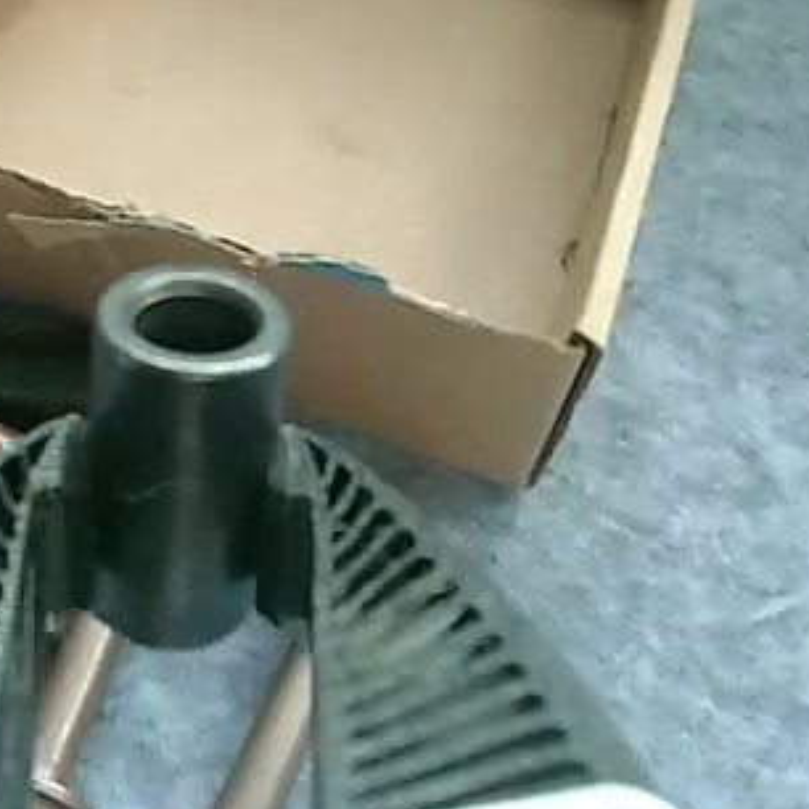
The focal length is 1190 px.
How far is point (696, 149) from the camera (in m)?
0.273
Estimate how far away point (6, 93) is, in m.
0.279
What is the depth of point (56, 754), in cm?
18.2
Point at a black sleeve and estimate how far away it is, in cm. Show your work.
Location: (181, 448)
Opposite edges: (157, 649), (190, 269)
Apparent span = sqrt((190 - 157)^2 + (649 - 269)^2) = 381 px
True span: about 3.7 cm
Depth = focal length * true span / apparent span = 1190 * 3.7 / 381 = 11.6 cm
